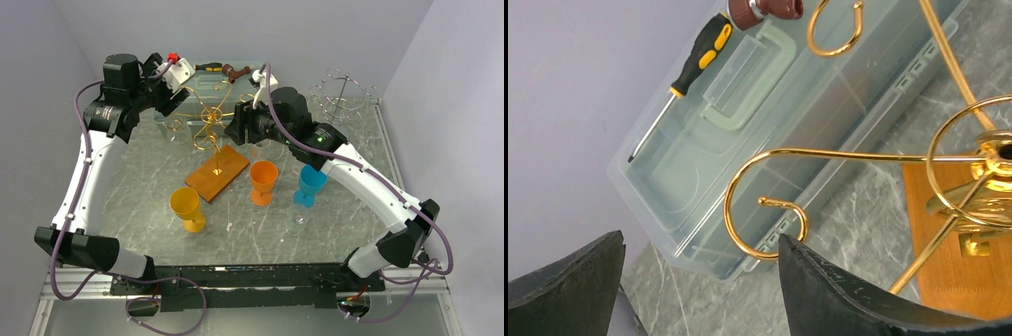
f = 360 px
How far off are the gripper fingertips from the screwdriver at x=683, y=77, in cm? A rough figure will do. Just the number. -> 30
